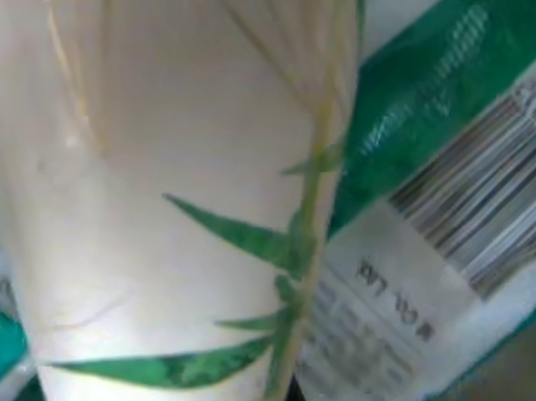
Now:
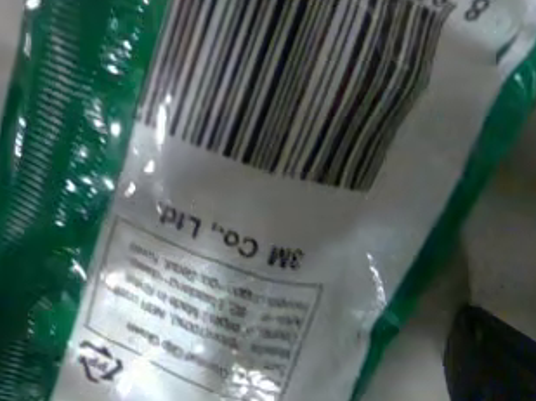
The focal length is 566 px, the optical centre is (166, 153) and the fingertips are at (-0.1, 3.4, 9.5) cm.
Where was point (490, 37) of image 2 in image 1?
out of view
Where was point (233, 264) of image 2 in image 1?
[392, 325]
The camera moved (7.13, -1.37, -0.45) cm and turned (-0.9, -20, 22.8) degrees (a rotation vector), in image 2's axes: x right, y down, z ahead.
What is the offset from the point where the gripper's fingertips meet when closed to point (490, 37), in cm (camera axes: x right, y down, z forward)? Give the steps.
In image 1: out of view, so can't triangulate
Depth ≈ 7.7 cm
Right of the camera = (x - centre x) * depth / focal length = (490 - 166) * 7.7 / 566 = 4.4 cm
Down from the camera = (y - centre y) * depth / focal length = (37 - 153) * 7.7 / 566 = -1.6 cm
From the fingertips = (right, down, depth) - fingertips = (4.4, -1.6, 7.7) - (-0.1, 3.4, 9.5) = (4.5, -5.0, -1.8) cm
Between the fingers? no
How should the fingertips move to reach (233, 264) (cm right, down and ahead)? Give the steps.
In image 1: (392, 325)
Lens distortion: small
Without the rotation = (392, 325) rotated by (0.9, 20, -22.8) degrees = (732, 187)
Parallax in x = 732 - 233 = 499 px
Pixels from centre = 732 - 166 = 566 px
Depth = (focal length * move right - pixels from centre * move ahead) / parallax = (566 * 7.13 - 566 * (-0.45)) / 499 = (4035.58 - (-254.7)) / 499 = 4290.28 / 499 = 8.6 cm
Right of the camera = (x - centre x) * depth / focal length = (233 - 166) * 8.6 / 566 = 1.0 cm
Down from the camera = (y - centre y) * depth / focal length = (264 - 153) * 8.6 / 566 = 1.7 cm
From the fingertips = (right, down, depth) - fingertips = (1.0, 1.7, 8.6) - (-0.1, 3.4, 9.5) = (1.1, -1.7, -0.9) cm
Between the fingers? no
